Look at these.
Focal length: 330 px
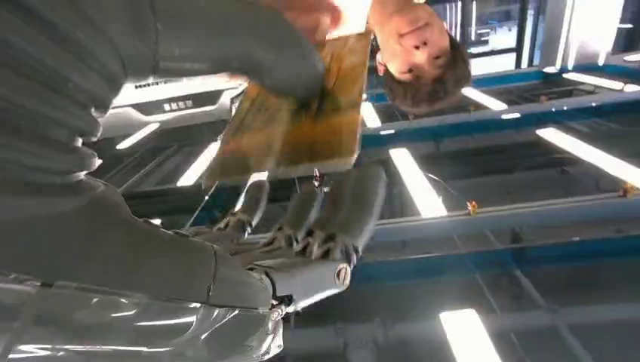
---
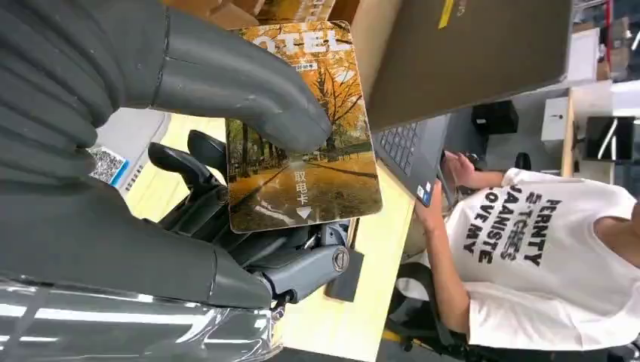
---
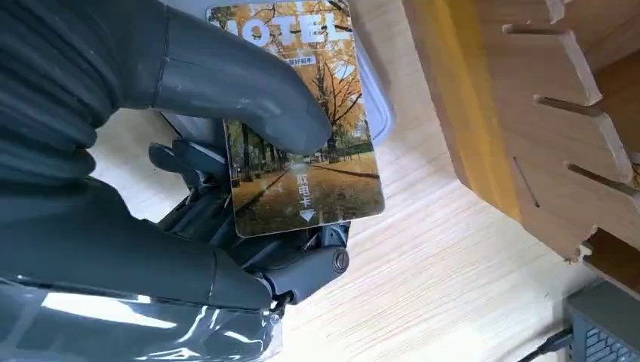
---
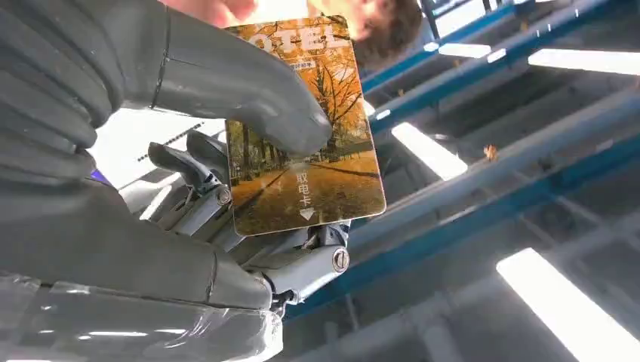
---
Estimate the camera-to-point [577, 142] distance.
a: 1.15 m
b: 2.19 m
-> b: 2.19 m
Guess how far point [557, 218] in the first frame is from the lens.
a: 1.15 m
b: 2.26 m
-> b: 2.26 m
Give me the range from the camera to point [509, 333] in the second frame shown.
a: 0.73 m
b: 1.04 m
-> a: 0.73 m
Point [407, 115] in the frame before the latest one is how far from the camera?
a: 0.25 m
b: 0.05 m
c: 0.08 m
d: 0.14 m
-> a: 0.25 m
